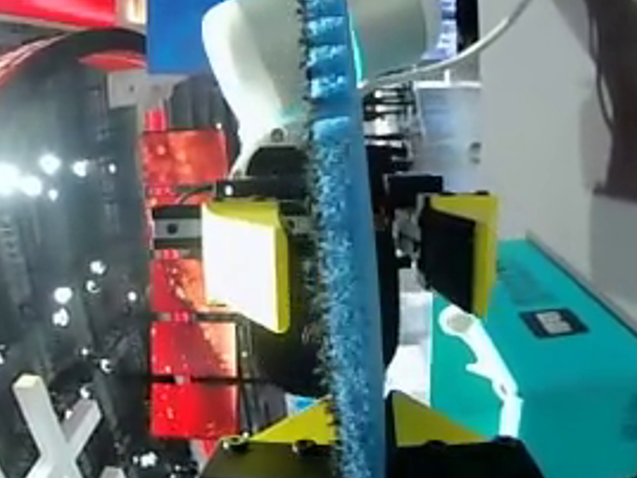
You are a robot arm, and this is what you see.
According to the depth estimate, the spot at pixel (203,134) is 718 centimeters from the camera.
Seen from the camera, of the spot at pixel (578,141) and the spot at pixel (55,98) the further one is the spot at pixel (55,98).
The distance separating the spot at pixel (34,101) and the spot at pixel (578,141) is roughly 650 centimeters.
